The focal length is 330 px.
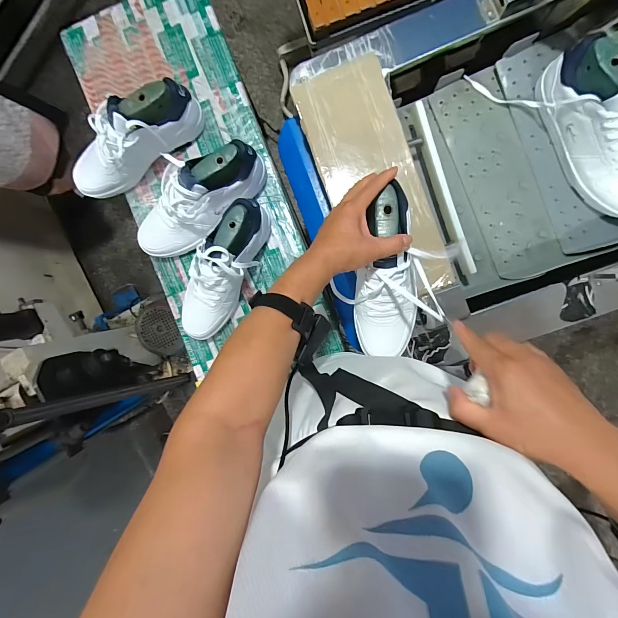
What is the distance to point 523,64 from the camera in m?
0.587

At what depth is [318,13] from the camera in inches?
27.05

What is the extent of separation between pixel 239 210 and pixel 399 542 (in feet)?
1.650

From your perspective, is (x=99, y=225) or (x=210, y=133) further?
(x=99, y=225)

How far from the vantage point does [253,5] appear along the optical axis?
1290mm

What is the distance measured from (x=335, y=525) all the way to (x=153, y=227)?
603 millimetres

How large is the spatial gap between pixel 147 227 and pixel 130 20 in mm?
426

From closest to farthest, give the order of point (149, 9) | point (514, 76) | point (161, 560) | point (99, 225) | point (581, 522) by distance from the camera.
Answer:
point (161, 560), point (581, 522), point (514, 76), point (149, 9), point (99, 225)

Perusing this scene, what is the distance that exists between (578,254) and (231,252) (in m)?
0.634

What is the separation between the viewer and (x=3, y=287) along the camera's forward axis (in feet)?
3.515

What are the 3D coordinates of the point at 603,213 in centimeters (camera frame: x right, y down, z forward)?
(53.3, -17.4, 58.9)

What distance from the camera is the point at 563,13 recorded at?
0.581 meters

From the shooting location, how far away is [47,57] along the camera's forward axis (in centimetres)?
128.1

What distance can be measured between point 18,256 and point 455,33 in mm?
1419

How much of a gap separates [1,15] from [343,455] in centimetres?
172.7

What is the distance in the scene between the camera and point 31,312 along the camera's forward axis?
0.747 meters

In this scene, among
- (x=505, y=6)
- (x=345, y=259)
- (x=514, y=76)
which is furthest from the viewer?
(x=514, y=76)

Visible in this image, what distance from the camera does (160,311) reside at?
93.5cm

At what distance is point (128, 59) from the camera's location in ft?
2.179

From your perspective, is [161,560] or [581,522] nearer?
[161,560]

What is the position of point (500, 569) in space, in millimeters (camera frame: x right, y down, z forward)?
(132, 180, 225)

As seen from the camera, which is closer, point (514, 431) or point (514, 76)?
point (514, 431)

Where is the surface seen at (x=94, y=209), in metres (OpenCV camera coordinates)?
(-0.869, -0.402, 1.320)
